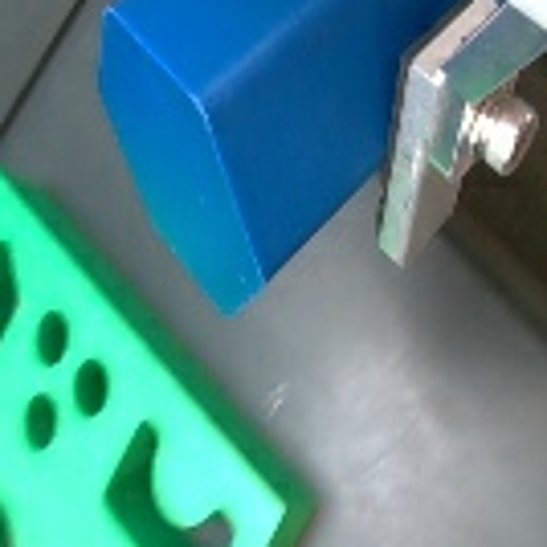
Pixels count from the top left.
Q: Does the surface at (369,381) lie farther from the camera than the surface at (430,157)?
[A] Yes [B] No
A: A
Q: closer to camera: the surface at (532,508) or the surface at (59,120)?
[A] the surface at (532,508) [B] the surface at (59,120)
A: A
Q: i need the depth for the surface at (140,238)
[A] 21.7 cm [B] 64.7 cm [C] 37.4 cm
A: C
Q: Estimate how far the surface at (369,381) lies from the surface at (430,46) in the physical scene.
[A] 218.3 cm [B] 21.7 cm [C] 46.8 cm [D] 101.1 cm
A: B
